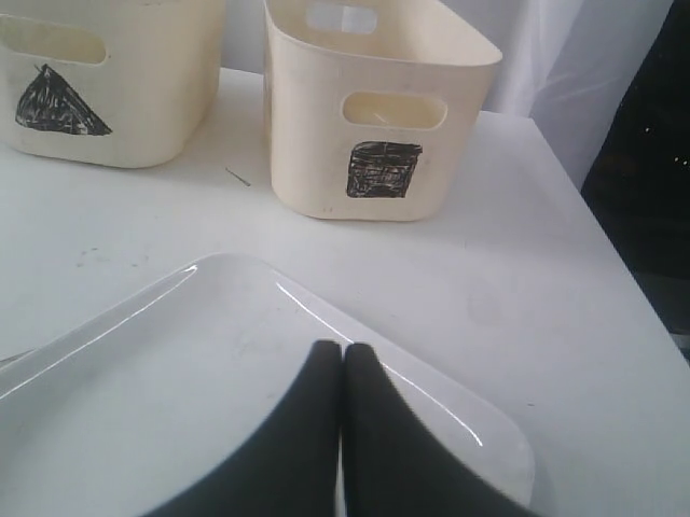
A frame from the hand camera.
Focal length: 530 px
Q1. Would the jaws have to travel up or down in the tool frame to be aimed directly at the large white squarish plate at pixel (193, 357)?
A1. down

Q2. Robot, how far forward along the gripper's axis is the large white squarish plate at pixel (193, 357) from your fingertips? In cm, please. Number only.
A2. 15.7

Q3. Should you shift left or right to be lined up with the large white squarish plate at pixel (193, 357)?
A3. left

